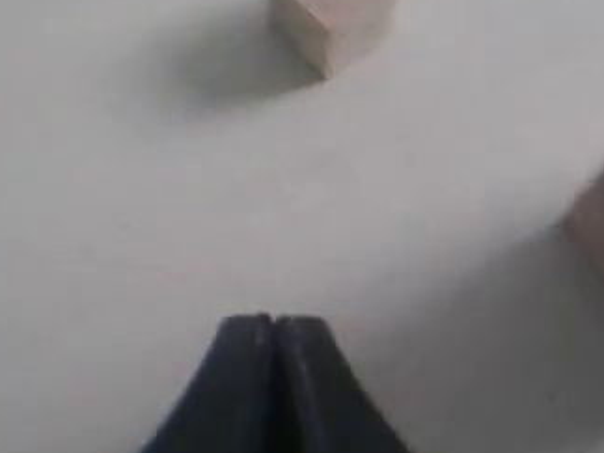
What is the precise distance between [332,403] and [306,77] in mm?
308

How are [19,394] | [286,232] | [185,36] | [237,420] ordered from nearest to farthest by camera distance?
[237,420]
[19,394]
[286,232]
[185,36]

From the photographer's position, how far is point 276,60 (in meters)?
0.394

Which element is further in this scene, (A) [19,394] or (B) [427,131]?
(B) [427,131]

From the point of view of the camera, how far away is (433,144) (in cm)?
38.3

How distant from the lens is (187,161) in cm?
37.7

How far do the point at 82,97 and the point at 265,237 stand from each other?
0.329 ft

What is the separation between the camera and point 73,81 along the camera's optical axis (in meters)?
0.388

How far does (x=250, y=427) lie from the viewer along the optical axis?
0.295 feet

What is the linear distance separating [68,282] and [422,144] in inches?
6.06

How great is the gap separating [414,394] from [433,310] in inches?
1.29

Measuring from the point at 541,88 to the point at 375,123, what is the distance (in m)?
0.073

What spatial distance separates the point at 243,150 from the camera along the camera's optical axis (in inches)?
14.94

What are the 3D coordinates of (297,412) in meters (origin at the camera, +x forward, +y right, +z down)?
(0.093, -0.001, 0.018)

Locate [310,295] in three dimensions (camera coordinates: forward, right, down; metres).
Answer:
(0.361, 0.003, 0.027)

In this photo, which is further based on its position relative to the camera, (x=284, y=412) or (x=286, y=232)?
(x=286, y=232)

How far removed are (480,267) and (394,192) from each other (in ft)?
0.146

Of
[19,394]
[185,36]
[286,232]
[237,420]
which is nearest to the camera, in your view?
[237,420]

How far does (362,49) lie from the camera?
0.390 meters

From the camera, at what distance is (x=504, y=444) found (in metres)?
0.346

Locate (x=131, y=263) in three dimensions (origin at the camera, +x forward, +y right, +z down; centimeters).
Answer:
(36.3, -6.7, 1.5)

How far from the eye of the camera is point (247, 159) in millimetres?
378
